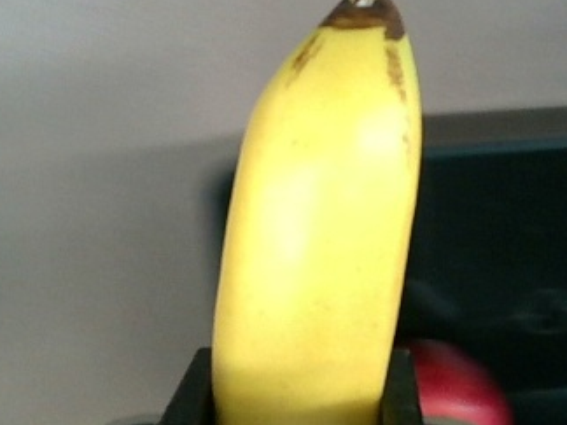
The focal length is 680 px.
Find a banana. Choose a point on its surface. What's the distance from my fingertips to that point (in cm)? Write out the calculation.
Where the fingertips would meet: pixel (300, 410), depth ≈ 16.4 cm
Banana: pixel (328, 168), depth ≈ 12.3 cm
Forward = object depth − fingertip depth = 12.3 − 16.4 = -4.1 cm
Right of the fingertips ≈ 0.8 cm
Down from the fingertips ≈ -6.0 cm
Straight-line distance = √(forward² + right² + down²) = √((-4.1)² + 0.8² + (-6.0)²) = 7.3 cm
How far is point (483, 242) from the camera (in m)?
0.358
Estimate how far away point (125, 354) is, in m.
0.367
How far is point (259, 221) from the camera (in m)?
0.127
